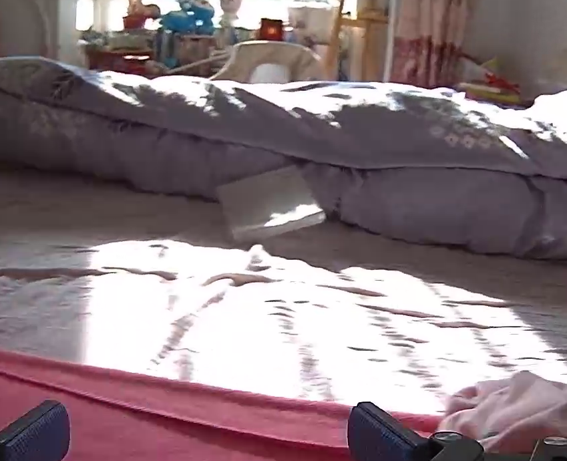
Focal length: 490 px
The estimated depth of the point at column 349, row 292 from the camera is 60 cm.
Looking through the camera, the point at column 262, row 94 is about 90 cm away.
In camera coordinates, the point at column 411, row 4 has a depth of 195 cm.
